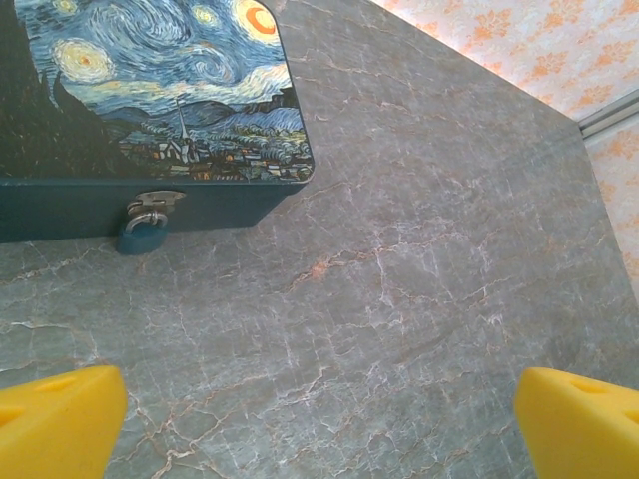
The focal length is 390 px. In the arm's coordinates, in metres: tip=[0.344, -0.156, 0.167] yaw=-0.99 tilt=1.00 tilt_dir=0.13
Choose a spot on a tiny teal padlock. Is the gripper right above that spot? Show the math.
Tiny teal padlock: at (143, 235)
Going straight down, the gripper lands at: (164, 399)
Error right in the picture ≈ -0.029 m
Error up in the picture ≈ 0.082 m
Picture right, in the arm's axes = (cos(yaw), sin(yaw)) = (cos(-0.99), sin(-0.99)) = (0.549, -0.836)
Picture up, in the arm's axes = (-sin(yaw), cos(yaw)) = (0.836, 0.549)
Move = error right * picture right + error up * picture up = -0.029 * (0.549, -0.836) + 0.082 * (0.836, 0.549) = (0.053, 0.069) m
New position = tip + move = (0.344, -0.156) + (0.053, 0.069) = (0.397, -0.087) m
Length of the move = sqrt(0.053^2 + 0.069^2) = 0.087 m
Lined up (within 0.02 m)? 0.087 >= 0.02, so no
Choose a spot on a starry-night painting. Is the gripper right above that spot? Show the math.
Starry-night painting: at (121, 89)
Going straight down, the gripper lands at: (164, 399)
Error right in the picture ≈ -0.055 m
Error up in the picture ≈ 0.129 m
Picture right, in the arm's axes = (cos(yaw), sin(yaw)) = (cos(-0.99), sin(-0.99)) = (0.549, -0.836)
Picture up, in the arm's axes = (-sin(yaw), cos(yaw)) = (0.836, 0.549)
Move = error right * picture right + error up * picture up = -0.055 * (0.549, -0.836) + 0.129 * (0.836, 0.549) = (0.078, 0.117) m
New position = tip + move = (0.344, -0.156) + (0.078, 0.117) = (0.422, -0.039) m
Length of the move = sqrt(0.078^2 + 0.117^2) = 0.141 m
Lined up (within 0.02 m)? 0.141 >= 0.02, so no
